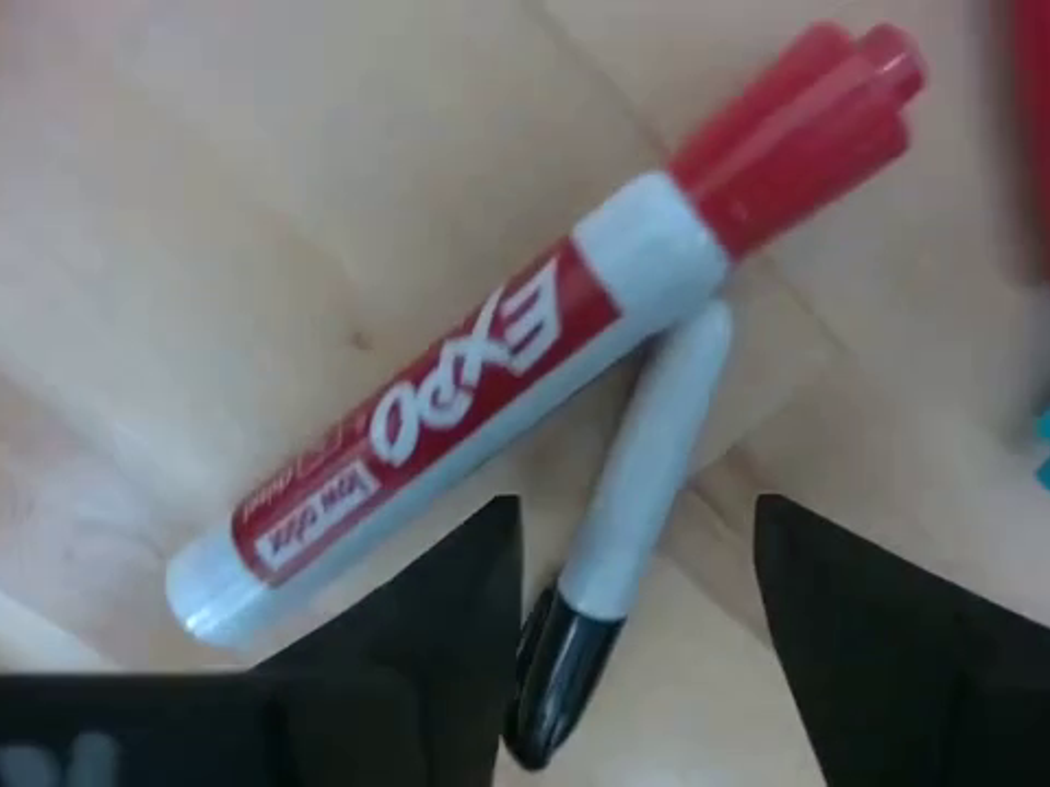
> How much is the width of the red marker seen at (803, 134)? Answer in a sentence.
The real-world width of the red marker seen at (803, 134) is close to 0.016 metres.
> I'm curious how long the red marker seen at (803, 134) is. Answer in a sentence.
A ruler laid along the red marker seen at (803, 134) would read about 0.120 metres.
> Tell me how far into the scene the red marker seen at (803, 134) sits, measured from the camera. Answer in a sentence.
The z-distance from the camera to the red marker seen at (803, 134) is 0.078 metres.
